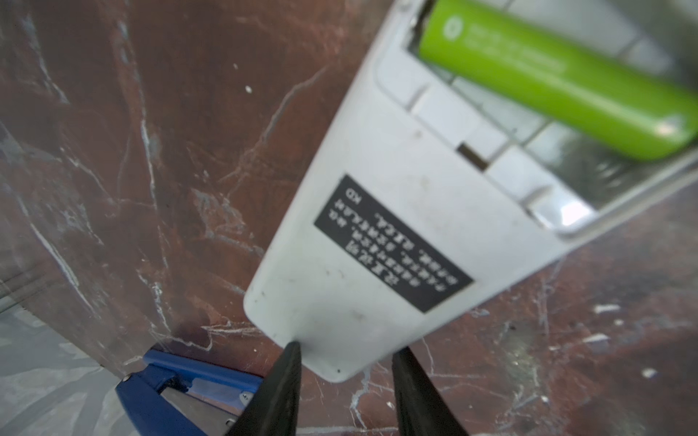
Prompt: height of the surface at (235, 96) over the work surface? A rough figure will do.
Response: 0 inches.

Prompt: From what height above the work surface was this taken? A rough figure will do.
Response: 3 inches.

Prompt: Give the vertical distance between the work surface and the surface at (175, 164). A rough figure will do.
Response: 0 inches.

